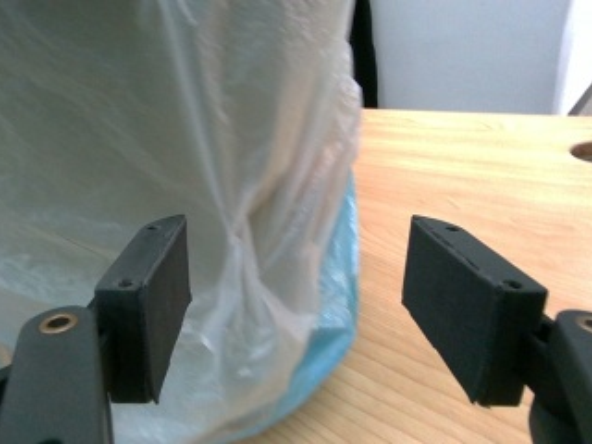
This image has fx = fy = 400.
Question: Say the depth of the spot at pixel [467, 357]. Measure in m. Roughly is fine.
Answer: 0.08

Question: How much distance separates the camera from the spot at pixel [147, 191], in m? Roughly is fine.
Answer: 0.12

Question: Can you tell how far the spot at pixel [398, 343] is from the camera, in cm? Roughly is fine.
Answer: 22

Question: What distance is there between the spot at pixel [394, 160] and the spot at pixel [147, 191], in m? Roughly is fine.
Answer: 0.34

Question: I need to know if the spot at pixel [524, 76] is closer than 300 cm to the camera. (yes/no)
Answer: Yes

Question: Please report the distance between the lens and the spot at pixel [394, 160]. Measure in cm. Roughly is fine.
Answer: 42

